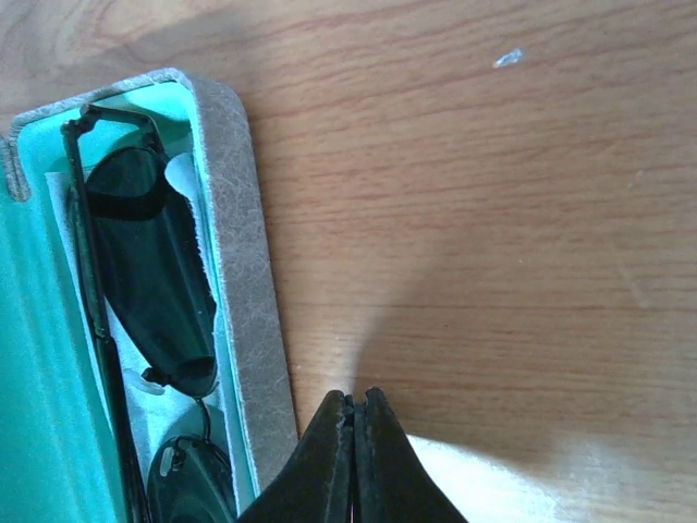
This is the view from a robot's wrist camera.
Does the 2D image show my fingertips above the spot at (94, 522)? yes
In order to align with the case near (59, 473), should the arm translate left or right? left
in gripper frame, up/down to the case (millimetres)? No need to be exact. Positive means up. -28
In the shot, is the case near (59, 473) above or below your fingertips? below
